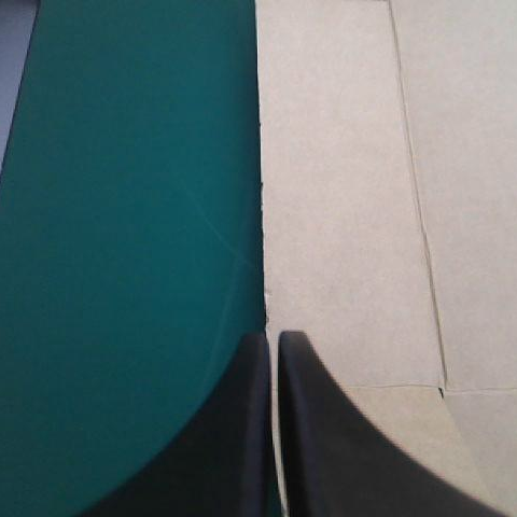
The forward offset of the teal-green cover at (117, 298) from the gripper's fingertips along the gripper's axis is 21.5 centimeters.
I need to move sideways to line up with the teal-green cover, and the move is 9.9 centimeters left.
